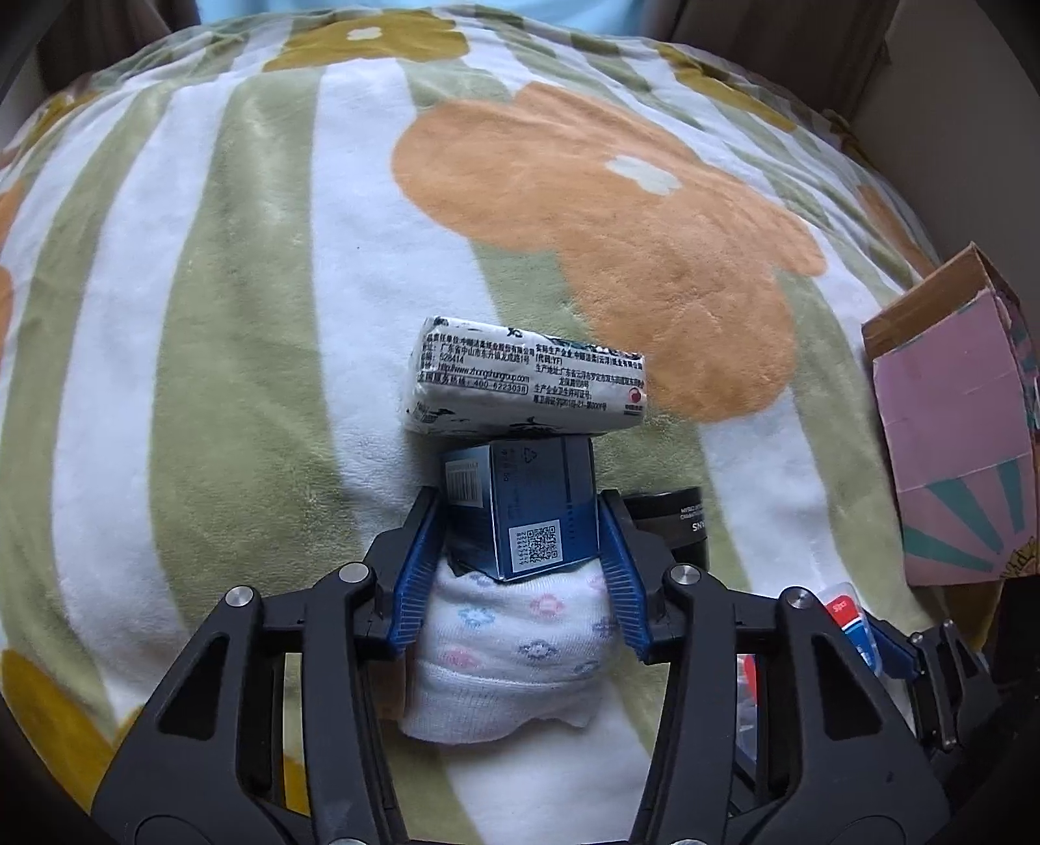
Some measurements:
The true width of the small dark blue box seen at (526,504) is 4.1cm.
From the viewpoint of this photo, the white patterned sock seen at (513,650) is 8.8cm away.
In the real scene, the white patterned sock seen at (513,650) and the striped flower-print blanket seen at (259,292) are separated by 15.1cm, point to point.
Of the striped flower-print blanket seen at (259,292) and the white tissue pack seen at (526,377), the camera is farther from the striped flower-print blanket.
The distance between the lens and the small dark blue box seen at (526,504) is 10.0cm.
